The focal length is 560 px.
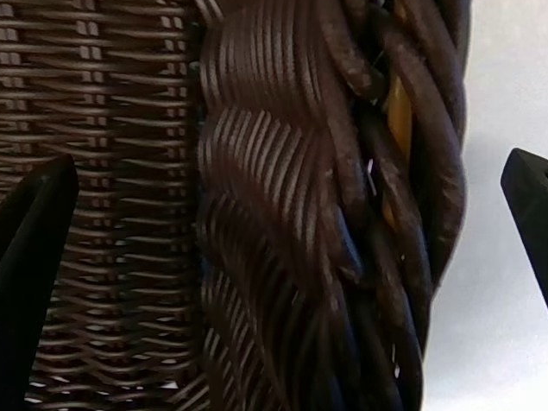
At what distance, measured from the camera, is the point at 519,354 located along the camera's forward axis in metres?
0.250

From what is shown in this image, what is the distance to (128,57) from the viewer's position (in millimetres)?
151

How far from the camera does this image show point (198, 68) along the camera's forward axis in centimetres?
15.4

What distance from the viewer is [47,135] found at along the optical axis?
0.151 meters

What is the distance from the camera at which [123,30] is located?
149 millimetres

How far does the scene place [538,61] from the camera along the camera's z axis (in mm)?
218

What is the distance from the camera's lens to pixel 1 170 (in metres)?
0.150

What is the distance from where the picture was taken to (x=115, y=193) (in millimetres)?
158

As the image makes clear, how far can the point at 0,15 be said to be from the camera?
139 mm
